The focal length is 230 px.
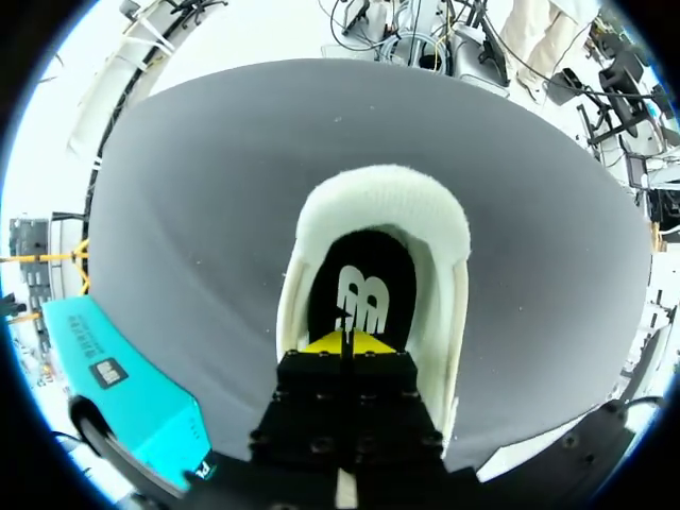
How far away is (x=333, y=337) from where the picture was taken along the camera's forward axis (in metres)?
0.104

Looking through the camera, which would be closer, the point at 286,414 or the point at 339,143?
the point at 286,414

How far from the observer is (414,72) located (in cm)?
15.3

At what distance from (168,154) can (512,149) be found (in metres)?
0.362

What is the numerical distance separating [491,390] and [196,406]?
34.2 centimetres

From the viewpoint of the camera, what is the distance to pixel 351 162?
162 mm

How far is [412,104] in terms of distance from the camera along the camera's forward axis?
0.509 feet

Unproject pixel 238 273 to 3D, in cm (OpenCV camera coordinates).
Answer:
(-9.0, 2.0, 17.4)

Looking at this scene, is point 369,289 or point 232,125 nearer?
point 369,289

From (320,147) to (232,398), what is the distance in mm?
268

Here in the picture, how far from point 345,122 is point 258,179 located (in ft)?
0.280

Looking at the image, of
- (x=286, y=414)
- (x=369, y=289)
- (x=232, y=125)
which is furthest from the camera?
(x=232, y=125)

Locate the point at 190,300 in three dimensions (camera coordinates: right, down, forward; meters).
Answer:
(-0.154, 0.050, 0.182)

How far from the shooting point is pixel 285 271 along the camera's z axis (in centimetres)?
16.9

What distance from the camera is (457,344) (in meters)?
0.079

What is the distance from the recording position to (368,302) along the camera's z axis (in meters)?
0.120

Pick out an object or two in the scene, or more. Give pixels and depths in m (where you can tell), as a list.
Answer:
- black insole (361, 288): 0.121 m
- padded white heel collar (388, 203)

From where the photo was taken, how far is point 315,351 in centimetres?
8.8
